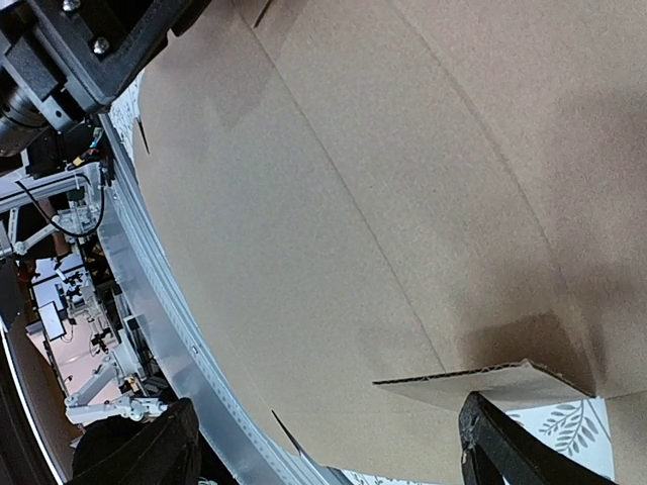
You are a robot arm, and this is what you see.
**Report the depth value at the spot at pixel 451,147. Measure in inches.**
It's 3.9 inches away.

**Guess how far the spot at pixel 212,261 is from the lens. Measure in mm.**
Its depth is about 253 millimeters.

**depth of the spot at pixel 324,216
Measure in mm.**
The depth is 149 millimeters.

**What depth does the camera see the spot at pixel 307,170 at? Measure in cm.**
Looks like 14.6 centimeters.

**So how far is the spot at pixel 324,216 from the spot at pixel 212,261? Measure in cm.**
13.7 centimeters

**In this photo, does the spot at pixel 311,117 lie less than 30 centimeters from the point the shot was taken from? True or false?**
True.

